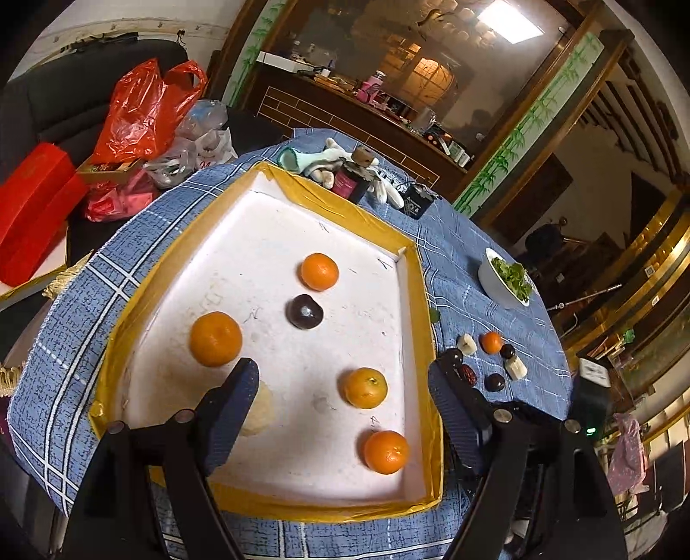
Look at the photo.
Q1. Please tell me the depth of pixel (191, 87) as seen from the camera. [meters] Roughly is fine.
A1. 0.45 m.

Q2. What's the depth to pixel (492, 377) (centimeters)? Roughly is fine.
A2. 30 cm.

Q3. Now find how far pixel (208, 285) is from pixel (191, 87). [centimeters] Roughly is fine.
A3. 65 cm.

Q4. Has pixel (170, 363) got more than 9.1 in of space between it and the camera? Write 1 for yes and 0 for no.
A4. 0

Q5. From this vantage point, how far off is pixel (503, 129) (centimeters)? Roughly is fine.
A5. 95 cm.

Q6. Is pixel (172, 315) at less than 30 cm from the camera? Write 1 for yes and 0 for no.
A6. 1

